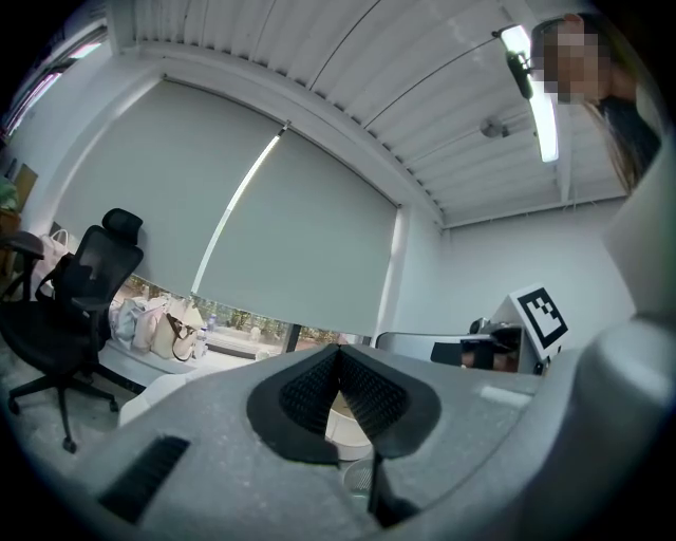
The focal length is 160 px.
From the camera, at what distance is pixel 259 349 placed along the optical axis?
1280mm

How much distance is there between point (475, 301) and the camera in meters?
1.785

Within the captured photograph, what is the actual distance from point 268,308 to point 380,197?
1.883m

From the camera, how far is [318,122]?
1.328m

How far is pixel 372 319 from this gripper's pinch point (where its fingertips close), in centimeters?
178.3

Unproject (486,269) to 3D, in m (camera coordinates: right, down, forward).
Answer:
(2.144, 0.058, 1.801)

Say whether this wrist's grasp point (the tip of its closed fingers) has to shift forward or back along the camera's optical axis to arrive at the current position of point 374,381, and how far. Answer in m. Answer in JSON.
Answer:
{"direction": "back", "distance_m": 0.040}

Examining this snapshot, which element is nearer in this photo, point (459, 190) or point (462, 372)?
point (462, 372)

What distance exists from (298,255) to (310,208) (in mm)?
458

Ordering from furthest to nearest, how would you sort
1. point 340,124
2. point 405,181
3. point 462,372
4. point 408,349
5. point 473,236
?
point 473,236 > point 405,181 > point 340,124 > point 408,349 > point 462,372

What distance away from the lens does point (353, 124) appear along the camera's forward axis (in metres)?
1.421

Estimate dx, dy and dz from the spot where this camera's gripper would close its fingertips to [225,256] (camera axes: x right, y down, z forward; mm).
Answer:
(-828, -125, 928)

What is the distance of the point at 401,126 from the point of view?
1357 millimetres

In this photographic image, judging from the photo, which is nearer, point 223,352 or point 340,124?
point 223,352

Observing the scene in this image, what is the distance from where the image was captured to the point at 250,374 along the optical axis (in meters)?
0.063

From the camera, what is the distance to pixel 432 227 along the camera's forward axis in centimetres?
238.5

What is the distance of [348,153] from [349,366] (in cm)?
206.0

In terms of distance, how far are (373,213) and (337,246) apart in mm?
717

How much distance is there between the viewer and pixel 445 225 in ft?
8.054

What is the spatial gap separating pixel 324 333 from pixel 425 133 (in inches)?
100.83

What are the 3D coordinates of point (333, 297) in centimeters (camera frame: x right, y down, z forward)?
(-3.5, 29.9, 149.7)

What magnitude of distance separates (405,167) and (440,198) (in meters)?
0.829

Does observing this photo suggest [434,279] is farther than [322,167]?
Yes

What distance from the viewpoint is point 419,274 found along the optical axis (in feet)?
6.562

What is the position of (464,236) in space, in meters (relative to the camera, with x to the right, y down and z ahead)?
(2.127, -0.500, 2.239)

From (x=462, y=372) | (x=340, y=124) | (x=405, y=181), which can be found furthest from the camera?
(x=405, y=181)

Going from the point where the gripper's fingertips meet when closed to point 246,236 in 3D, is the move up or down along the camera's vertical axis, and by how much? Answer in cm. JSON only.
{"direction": "up", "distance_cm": 28.4}
